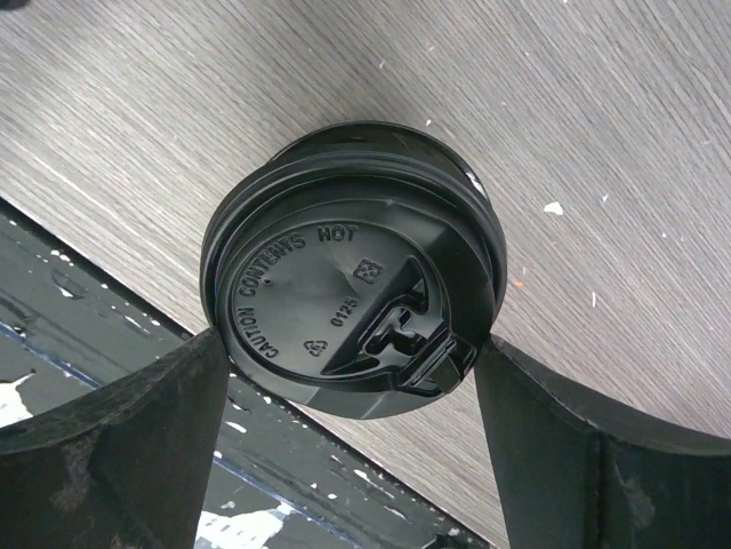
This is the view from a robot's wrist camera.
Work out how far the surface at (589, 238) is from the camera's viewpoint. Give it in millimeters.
It's roughly 271 millimeters from the lens.

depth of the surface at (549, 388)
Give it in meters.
It's about 0.10 meters away.

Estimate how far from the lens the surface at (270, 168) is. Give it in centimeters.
The surface at (270, 168) sits about 12 centimeters away.

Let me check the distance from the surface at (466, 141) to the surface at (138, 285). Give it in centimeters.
My estimate is 19 centimeters.

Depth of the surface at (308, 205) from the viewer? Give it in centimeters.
Depth: 12 centimeters.

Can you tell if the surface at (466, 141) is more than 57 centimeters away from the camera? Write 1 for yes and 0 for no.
0

